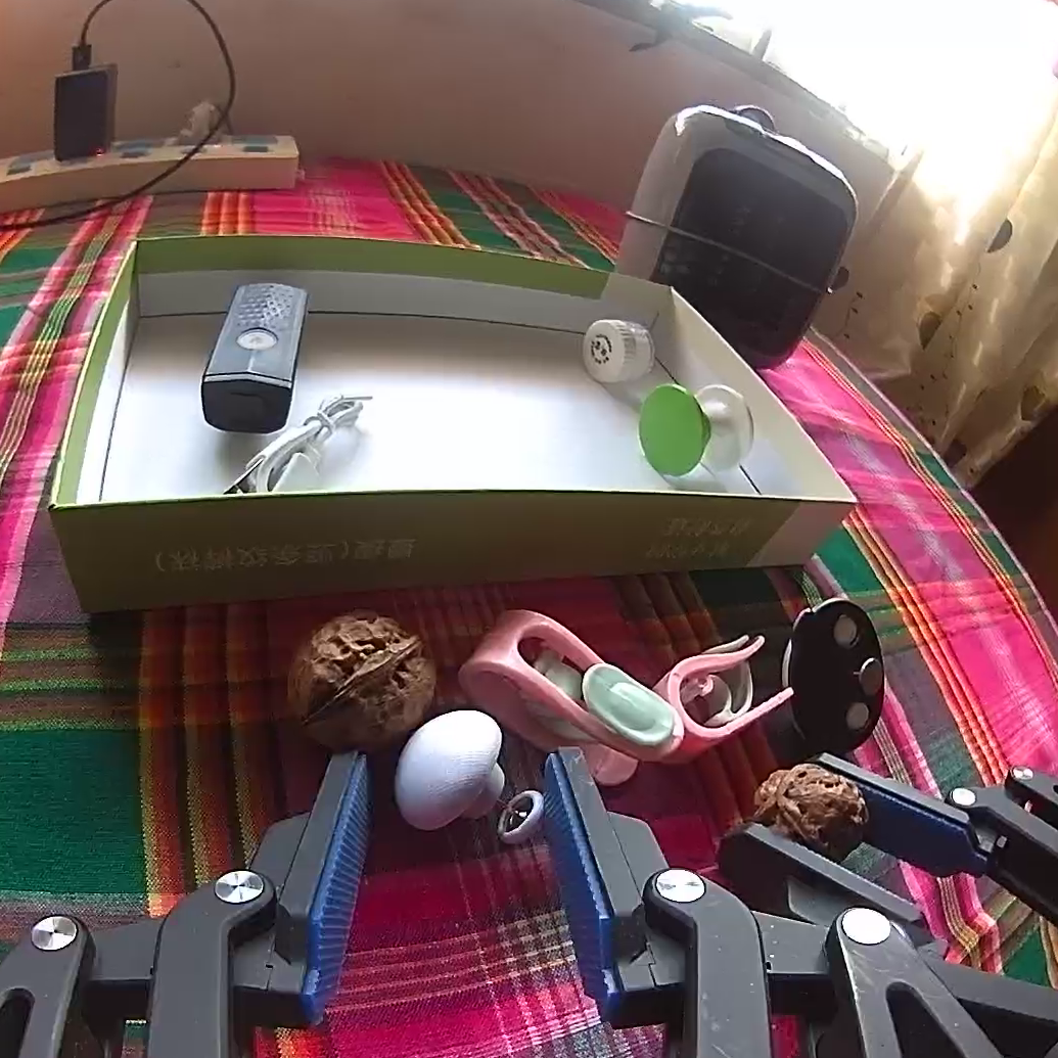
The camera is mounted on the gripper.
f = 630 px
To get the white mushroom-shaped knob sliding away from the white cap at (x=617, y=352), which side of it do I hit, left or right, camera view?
Right.
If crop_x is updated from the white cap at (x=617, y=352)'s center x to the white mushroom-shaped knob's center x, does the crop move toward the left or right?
Left.
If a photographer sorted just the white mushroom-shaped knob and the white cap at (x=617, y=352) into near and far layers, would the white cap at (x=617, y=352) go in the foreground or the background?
The background.
